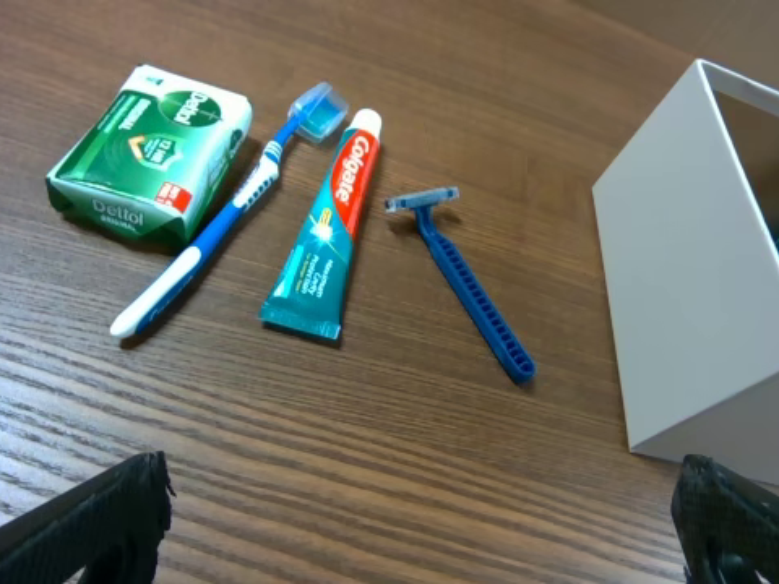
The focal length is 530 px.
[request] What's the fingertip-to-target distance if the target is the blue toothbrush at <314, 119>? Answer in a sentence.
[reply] From the fingertips, the distance to the blue toothbrush at <314, 119> comes to 9.7 inches.
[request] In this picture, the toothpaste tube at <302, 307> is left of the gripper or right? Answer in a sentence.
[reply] To line up with the toothpaste tube at <302, 307>, the gripper must shift left.
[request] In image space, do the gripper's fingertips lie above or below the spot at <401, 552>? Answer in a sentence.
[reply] The gripper's fingertips appear above the spot at <401, 552> in the image.
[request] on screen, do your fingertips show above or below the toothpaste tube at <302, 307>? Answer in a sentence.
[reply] In the 2D image, the fingertips are below the toothpaste tube at <302, 307>.
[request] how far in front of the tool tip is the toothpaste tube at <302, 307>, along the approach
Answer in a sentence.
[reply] Looking down the gripper's axis, the fingertips are behind the toothpaste tube at <302, 307> by 5.1 inches.
